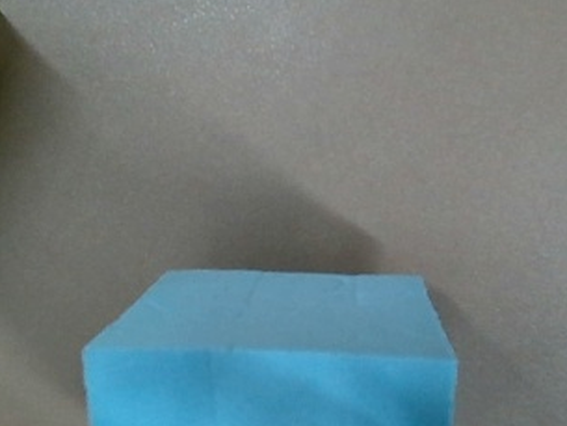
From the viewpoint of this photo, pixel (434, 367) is 4.5 inches away.
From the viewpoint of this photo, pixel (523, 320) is 7.4 inches away.
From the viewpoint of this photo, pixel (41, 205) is 7.8 inches away.
